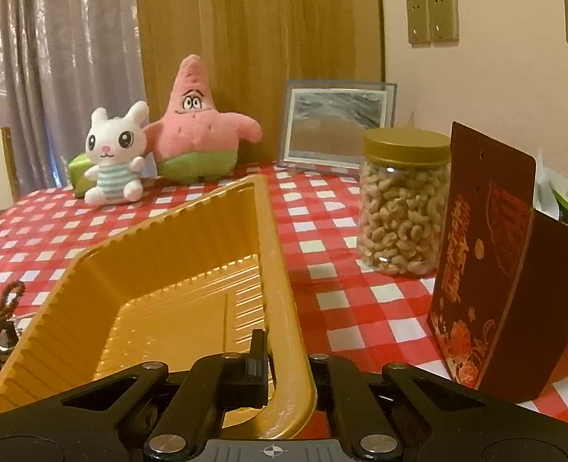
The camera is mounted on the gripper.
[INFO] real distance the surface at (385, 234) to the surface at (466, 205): 14 cm
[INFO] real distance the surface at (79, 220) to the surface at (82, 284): 34 cm
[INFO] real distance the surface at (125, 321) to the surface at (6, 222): 51 cm
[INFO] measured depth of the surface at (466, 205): 21 cm
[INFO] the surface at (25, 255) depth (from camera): 45 cm
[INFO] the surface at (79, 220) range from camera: 55 cm
